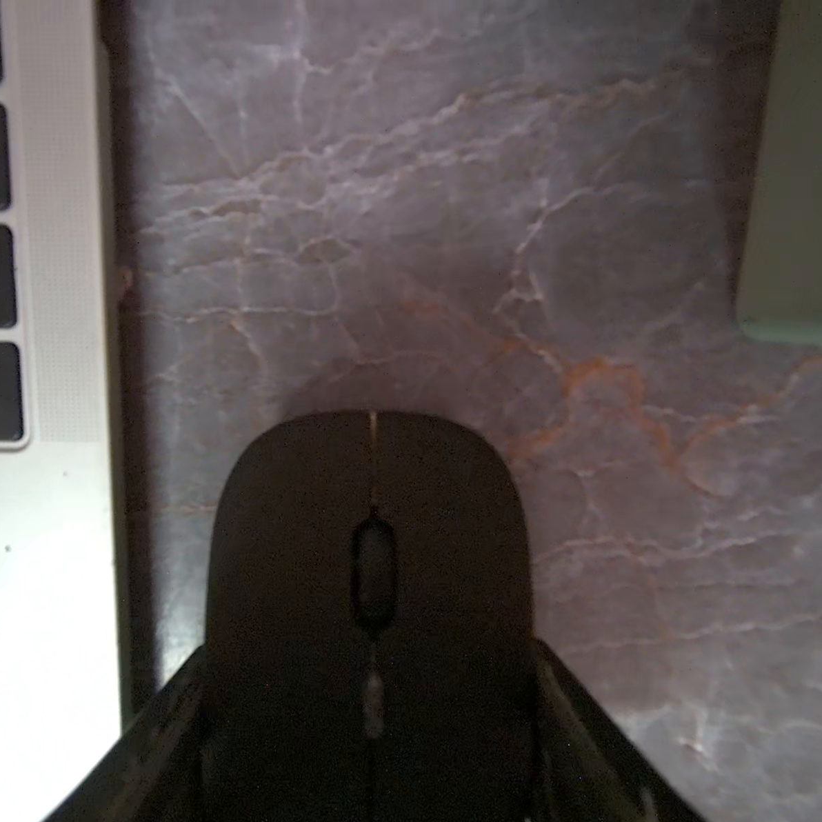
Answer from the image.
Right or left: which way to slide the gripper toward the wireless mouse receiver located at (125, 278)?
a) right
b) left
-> b
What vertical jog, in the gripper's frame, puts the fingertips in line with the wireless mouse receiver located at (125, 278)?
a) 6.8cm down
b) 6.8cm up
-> b
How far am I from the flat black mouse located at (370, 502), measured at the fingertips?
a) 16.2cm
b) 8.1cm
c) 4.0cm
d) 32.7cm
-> c
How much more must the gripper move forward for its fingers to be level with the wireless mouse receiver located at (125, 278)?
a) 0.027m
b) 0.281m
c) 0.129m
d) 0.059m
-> a
